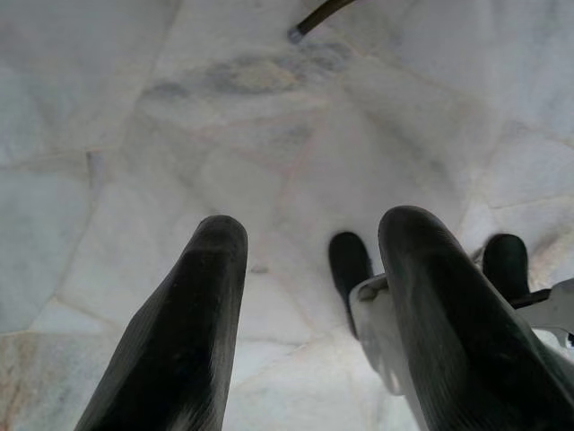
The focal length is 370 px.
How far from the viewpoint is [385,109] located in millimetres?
651

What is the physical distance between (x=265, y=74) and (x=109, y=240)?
1.366 feet

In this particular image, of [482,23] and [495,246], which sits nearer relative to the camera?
[495,246]

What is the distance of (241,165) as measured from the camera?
66.2cm

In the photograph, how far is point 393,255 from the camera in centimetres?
9.2

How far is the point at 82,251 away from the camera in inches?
26.54

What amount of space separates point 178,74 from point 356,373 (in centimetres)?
62.9

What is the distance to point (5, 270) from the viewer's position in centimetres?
67.7

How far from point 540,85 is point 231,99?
21.68 inches

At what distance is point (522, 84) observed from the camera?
64.5 centimetres

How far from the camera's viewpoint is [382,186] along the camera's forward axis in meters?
0.651

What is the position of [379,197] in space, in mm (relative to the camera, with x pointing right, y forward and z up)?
(158, 651, 29)

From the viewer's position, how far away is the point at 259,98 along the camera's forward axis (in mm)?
660

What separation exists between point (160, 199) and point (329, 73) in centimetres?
38.4

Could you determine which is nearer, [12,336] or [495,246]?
[495,246]

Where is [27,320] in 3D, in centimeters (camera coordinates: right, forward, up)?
(-49.2, 67.5, -19.7)

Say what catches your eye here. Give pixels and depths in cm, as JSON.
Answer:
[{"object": "floor", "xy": [269, 134], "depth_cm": 66.0}]
